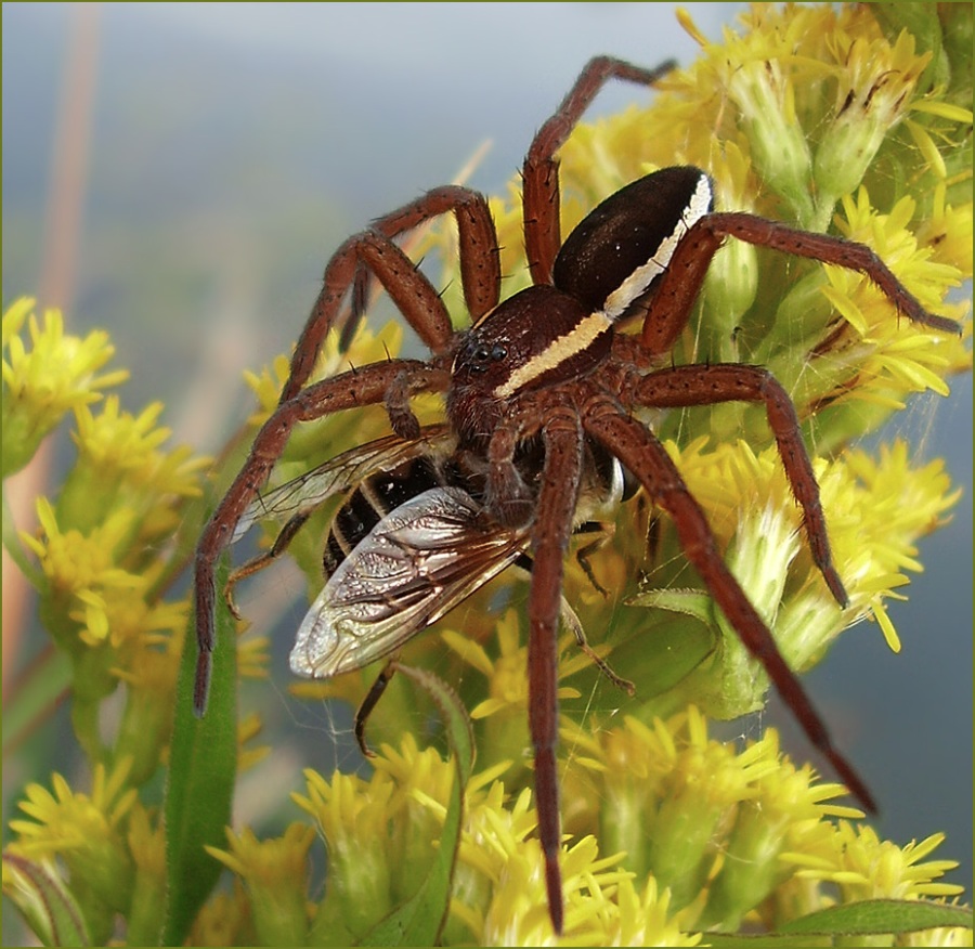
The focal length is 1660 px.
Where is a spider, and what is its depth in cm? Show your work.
Pixel: (558, 394)
Edge pixels: (551, 921), (649, 69)
Size in pixels = √((649 - 551)² + (921 - 69)²) = 858 px
Real size ≈ 3.2 cm
Depth = focal length · real size / size in pixels = 1660 · 3.2 / 858 = 6.2 cm
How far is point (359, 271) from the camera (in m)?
0.068
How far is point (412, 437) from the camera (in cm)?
6.0
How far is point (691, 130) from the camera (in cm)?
6.5
